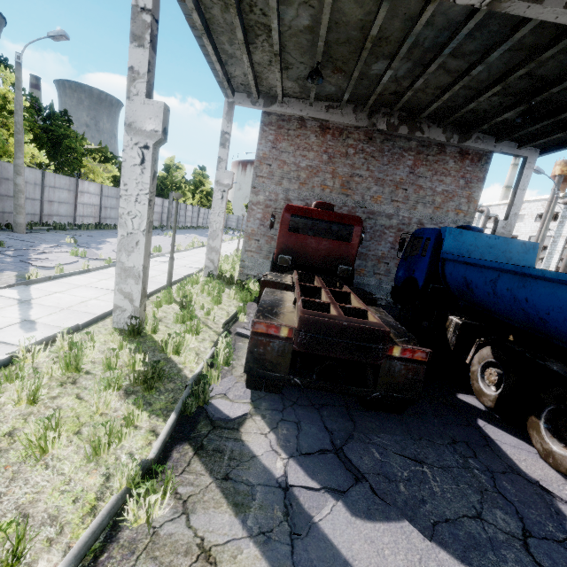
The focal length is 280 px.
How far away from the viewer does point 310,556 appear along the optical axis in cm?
262

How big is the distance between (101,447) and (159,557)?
1382 mm

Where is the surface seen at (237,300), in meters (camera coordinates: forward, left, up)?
(9.70, 1.56, -0.59)

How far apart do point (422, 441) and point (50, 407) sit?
544 cm

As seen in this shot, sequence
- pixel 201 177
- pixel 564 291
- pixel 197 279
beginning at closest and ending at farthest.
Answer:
pixel 564 291
pixel 197 279
pixel 201 177

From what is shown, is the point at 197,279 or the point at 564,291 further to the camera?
the point at 197,279

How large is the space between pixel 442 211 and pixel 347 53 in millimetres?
8094

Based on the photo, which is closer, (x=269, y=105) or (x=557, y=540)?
(x=557, y=540)

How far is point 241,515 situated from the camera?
288 cm

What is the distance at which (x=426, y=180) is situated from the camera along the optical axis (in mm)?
13078

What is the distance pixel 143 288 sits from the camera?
646 cm

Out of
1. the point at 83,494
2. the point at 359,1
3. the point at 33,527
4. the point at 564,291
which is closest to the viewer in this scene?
the point at 33,527

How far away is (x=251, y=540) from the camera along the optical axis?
2.66 metres

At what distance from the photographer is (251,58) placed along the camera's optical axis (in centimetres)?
925

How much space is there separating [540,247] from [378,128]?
18.7 metres

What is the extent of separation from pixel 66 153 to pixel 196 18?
83.5ft

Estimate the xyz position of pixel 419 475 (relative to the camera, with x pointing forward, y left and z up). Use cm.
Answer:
(376, -180, -254)

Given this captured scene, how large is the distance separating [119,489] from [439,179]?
1515 centimetres

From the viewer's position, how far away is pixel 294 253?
32.8 feet

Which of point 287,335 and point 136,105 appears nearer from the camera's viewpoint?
point 287,335

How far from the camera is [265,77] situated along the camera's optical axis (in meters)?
10.5

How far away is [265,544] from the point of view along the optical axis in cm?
265

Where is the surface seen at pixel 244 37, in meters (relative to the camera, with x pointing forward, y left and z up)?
(8.09, 1.10, 7.02)
